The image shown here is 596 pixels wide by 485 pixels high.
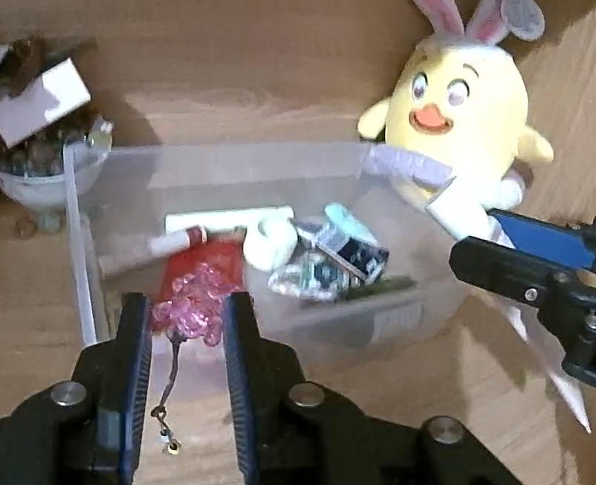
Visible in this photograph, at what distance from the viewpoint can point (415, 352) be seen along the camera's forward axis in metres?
0.328

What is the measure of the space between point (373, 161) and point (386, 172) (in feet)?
0.062

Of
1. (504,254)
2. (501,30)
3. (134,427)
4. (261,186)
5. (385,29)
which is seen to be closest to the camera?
(134,427)

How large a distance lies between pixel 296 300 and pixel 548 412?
0.232m

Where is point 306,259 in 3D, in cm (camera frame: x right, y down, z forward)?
(0.7, 1.3, 33.7)

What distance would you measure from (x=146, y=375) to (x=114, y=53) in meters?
0.331

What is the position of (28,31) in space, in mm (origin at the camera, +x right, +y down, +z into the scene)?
(-209, -168, 289)

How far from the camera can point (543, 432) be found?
0.974 feet

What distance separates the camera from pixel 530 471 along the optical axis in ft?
0.882

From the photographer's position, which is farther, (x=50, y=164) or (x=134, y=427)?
(x=50, y=164)

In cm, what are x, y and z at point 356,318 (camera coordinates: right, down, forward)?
(3.3, 4.2, 25.0)

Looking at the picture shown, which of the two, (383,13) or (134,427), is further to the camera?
(383,13)

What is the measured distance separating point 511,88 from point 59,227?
0.415 metres

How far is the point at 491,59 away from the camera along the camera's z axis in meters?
0.382

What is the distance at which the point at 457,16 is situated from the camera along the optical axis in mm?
405

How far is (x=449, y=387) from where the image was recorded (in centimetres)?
31.1

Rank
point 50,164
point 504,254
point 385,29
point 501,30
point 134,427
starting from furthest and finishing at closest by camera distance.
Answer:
1. point 385,29
2. point 501,30
3. point 50,164
4. point 504,254
5. point 134,427

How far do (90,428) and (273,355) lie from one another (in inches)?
1.62

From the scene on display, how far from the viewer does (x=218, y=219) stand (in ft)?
1.152

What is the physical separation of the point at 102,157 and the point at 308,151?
163mm

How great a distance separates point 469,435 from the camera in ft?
0.246

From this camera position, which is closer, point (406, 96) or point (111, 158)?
point (111, 158)

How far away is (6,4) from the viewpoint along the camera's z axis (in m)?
0.265
